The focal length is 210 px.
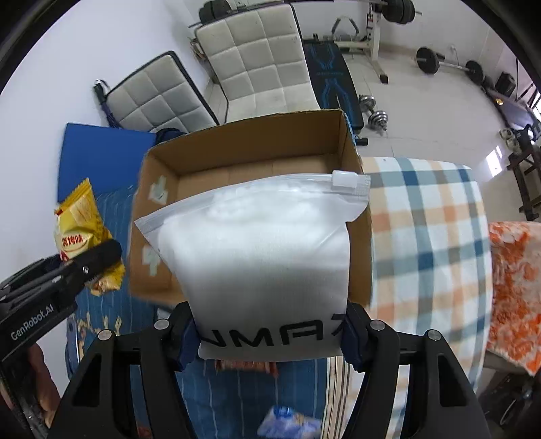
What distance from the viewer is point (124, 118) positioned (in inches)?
25.70

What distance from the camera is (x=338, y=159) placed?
1.065ft

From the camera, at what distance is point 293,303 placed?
8.1cm

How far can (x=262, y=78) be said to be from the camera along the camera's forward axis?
74.4cm

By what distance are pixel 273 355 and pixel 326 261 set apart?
57 millimetres

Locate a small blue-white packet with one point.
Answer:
[287, 422]

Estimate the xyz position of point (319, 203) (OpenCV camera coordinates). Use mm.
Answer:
(22, -11, 88)

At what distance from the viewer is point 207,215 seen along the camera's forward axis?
94 millimetres

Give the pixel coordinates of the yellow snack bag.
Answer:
(81, 220)

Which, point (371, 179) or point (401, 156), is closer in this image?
point (371, 179)

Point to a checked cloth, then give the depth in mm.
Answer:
[426, 236], 270 mm

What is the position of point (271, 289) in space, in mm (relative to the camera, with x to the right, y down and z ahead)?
(1, 24, 80)

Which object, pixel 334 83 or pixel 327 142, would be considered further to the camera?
pixel 334 83

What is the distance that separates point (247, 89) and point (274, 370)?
3.294 feet

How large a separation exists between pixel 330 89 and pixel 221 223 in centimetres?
135.2

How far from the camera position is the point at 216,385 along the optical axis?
301mm

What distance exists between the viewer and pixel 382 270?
0.283 metres

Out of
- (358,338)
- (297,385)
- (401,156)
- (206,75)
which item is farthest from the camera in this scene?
(206,75)

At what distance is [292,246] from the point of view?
7.9cm

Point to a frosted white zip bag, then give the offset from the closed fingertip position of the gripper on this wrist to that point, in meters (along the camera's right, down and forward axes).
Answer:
(260,257), offset (-0.004, -0.026, -0.050)

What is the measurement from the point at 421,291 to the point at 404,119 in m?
1.331
